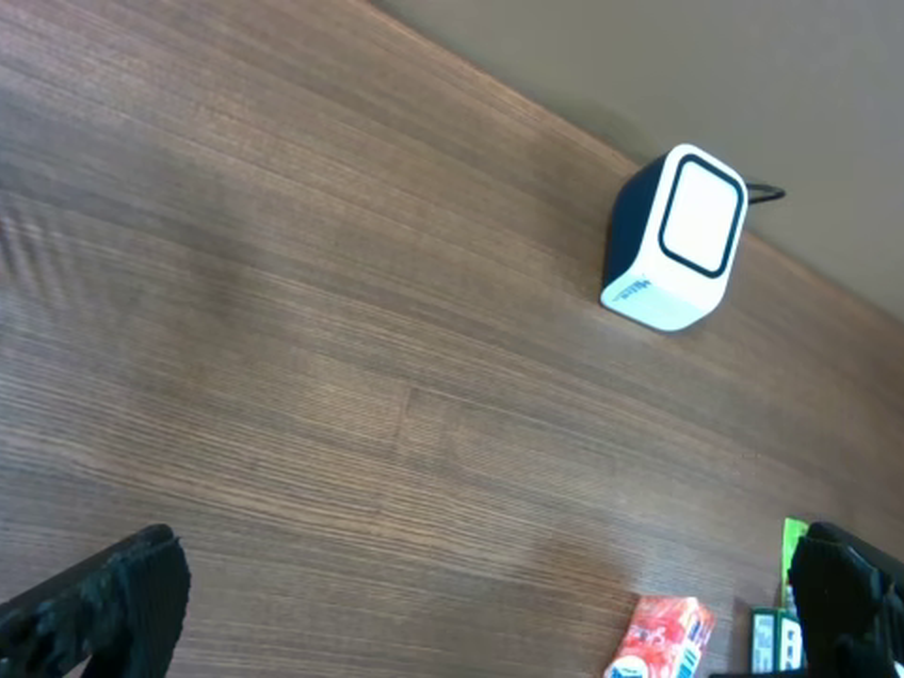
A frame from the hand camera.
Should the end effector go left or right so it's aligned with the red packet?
right

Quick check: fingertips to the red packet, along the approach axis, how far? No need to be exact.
20 centimeters

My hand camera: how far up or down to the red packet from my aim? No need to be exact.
28 centimeters down

